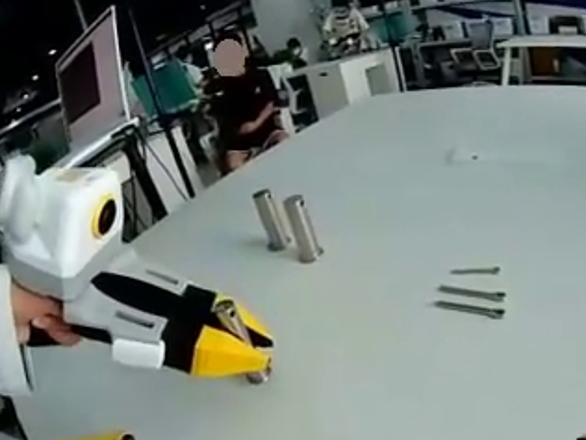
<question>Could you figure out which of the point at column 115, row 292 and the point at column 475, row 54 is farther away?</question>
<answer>point at column 475, row 54</answer>
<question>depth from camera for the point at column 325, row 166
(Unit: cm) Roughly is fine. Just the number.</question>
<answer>65</answer>
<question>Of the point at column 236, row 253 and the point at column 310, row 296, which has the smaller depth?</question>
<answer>point at column 310, row 296</answer>
